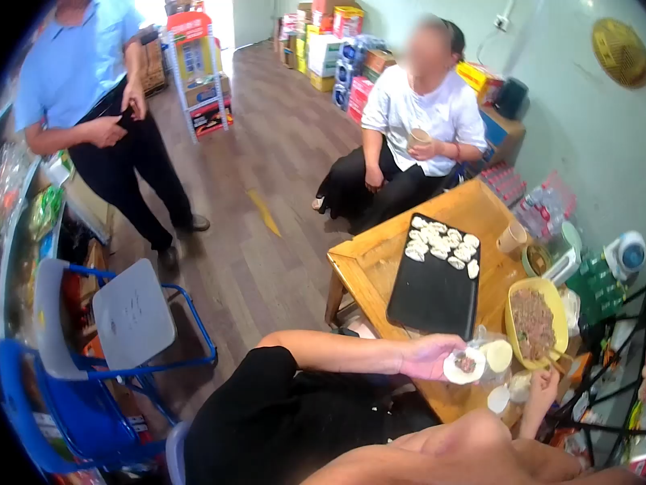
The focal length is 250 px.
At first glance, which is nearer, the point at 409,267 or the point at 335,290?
the point at 409,267

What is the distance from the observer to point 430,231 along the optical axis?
61.6 cm

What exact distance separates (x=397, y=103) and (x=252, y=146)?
3.861 ft

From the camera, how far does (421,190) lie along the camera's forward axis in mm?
989

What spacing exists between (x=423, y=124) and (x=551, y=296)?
29.64 inches

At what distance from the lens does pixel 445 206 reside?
2.252 ft

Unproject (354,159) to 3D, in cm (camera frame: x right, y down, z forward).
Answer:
(13.0, -35.4, 101.7)

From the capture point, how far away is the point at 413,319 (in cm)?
52.4

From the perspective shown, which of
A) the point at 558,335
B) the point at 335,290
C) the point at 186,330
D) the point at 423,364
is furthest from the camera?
the point at 186,330

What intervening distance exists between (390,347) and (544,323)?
17.93 inches

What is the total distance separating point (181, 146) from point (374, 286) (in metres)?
2.002

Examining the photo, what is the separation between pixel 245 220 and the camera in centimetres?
141.0

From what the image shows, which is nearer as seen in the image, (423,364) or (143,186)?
(423,364)

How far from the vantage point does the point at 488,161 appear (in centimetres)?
108.0

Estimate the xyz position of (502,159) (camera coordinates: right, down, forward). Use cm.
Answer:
(111.0, -53.5, 119.3)

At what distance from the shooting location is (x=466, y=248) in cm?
59.6

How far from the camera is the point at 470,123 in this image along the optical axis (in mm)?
725

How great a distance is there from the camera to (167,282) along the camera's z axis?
3.821 ft

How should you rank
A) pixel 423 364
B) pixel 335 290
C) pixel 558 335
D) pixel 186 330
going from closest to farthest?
pixel 423 364 < pixel 558 335 < pixel 335 290 < pixel 186 330

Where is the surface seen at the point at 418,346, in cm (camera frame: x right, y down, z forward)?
(14.6, 16.2, 34.3)

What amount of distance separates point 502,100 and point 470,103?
0.557 meters

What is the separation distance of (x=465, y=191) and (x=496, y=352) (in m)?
0.552

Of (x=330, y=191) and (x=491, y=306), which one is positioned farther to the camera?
(x=330, y=191)
